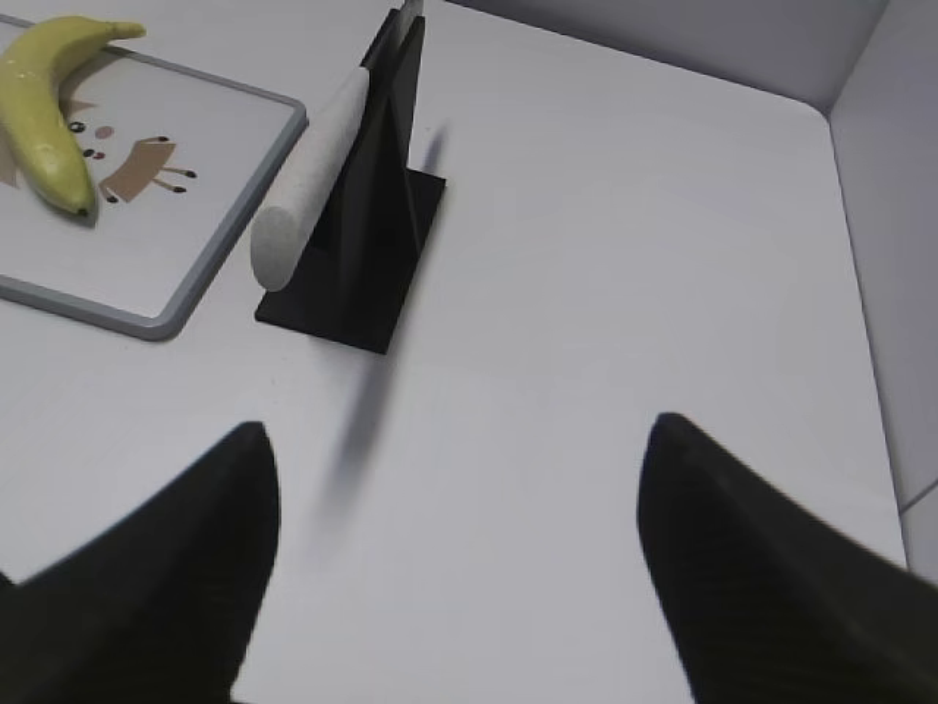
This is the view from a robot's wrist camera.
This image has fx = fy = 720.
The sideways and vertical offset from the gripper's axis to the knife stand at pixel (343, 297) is 63 millimeters left and 79 millimeters down.
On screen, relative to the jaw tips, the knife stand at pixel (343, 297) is higher.
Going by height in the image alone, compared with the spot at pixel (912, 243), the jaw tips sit lower.
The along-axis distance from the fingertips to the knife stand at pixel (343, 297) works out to 273 millimeters.
